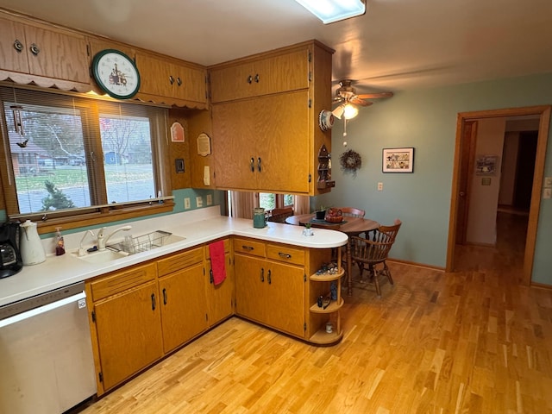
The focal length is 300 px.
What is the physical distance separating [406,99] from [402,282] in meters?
2.45

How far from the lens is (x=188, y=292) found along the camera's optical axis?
8.25ft

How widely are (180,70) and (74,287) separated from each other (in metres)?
1.97

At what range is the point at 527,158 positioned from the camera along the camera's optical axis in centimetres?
884

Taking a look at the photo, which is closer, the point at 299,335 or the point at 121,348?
the point at 121,348

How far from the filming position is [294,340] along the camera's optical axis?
266cm

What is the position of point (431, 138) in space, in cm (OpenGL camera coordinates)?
(208, 92, -408)

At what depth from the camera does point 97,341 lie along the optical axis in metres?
1.94

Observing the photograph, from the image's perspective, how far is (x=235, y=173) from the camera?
304 centimetres

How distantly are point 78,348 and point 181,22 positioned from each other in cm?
212

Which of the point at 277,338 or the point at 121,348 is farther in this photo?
the point at 277,338

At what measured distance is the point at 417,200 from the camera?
14.1 feet

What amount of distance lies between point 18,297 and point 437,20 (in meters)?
2.90

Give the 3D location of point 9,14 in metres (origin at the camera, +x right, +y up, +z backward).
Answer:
(-1.54, 1.11, -1.76)

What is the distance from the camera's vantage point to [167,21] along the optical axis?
1.93m

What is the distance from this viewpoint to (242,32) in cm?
214

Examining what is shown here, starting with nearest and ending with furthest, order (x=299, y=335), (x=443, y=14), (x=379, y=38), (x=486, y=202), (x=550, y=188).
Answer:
(x=443, y=14), (x=379, y=38), (x=299, y=335), (x=550, y=188), (x=486, y=202)

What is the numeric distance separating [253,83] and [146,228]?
64.7 inches

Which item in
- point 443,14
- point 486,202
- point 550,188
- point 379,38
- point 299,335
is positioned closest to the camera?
point 443,14

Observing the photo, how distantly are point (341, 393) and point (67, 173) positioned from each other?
253cm

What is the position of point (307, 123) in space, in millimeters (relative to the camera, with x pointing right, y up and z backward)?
(260, 686, -2514)

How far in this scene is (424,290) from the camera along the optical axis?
364cm

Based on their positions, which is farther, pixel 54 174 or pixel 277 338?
pixel 277 338
